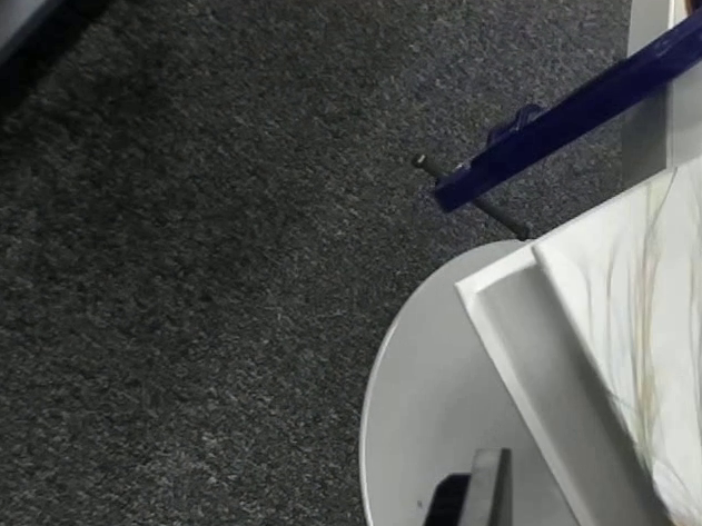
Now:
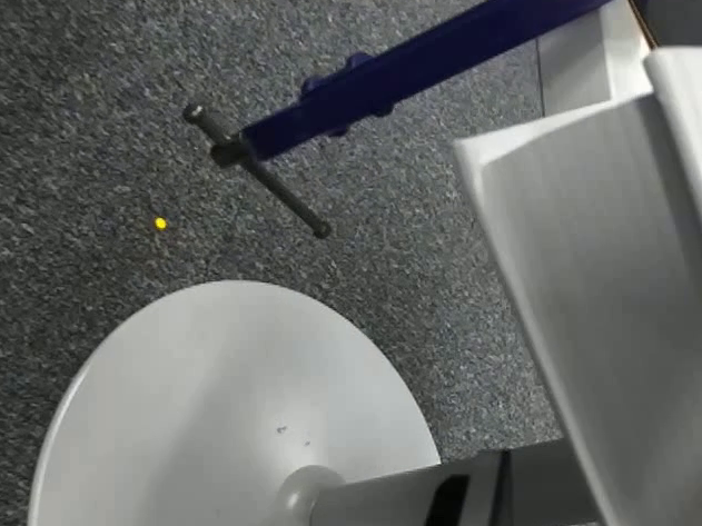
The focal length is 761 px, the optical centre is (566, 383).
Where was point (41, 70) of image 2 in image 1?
[360, 80]
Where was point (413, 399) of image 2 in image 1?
hidden
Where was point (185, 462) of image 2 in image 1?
[469, 396]
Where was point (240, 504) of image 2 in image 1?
[512, 432]
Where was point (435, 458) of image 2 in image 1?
hidden
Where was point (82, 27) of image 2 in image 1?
[388, 36]
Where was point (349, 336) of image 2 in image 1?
hidden
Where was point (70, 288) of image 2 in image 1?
[384, 257]
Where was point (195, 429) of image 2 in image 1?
[477, 369]
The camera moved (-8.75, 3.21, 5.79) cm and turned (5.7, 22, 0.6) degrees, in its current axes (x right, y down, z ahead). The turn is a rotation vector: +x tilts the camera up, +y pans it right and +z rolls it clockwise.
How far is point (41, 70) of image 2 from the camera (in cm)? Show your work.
Same point in image 1: (360, 80)
Lens distortion: small
Without the rotation = (360, 80) rotated by (-5.7, -22, -0.6) degrees = (2, 117)
Parallax in y = 117 - 70 = 47 px
Pixels from centre = 117 - 383 = -266 px
Depth = (focal length × move down - pixels from centre × move ahead) / parallax = (761 × 3.21 - (-266) × 5.79) / 47 = (2442.81 - (-1540.14)) / 47 = 3982.95 / 47 = 84.7 cm
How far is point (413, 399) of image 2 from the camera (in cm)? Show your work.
Same point in image 1: hidden, so can't triangulate
Depth ≈ 129.1 cm
